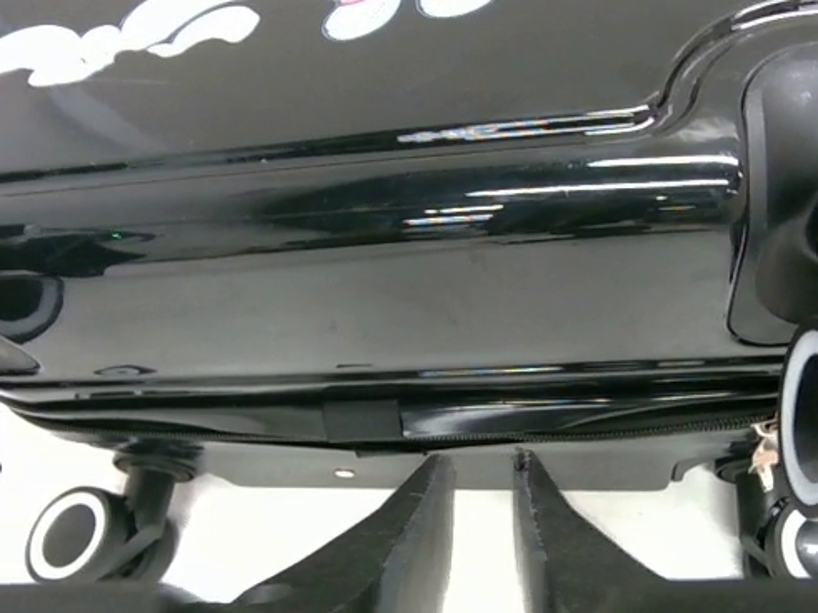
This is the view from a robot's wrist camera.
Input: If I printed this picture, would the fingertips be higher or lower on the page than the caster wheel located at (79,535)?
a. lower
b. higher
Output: b
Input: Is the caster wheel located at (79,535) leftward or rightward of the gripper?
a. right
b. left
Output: b
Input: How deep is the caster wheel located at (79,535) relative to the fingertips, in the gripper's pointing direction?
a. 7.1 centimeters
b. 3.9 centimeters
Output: a
